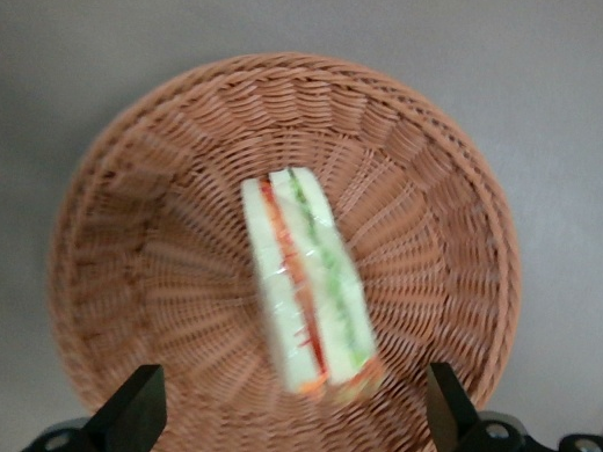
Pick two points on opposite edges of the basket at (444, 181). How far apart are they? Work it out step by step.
Real size ~ 29.0 cm
Opposite edges: (50, 273), (520, 273)
Apparent size = 520 - 50 = 470 px
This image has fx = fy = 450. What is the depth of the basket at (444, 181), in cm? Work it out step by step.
Depth = focal length * real size / apparent size = 450 * 29.0 / 470 = 27.8 cm
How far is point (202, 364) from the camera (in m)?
0.321
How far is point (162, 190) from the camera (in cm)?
30.6
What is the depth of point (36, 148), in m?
0.310
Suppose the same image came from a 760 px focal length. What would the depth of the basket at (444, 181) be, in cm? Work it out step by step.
Depth = focal length * real size / apparent size = 760 * 29.0 / 470 = 46.9 cm
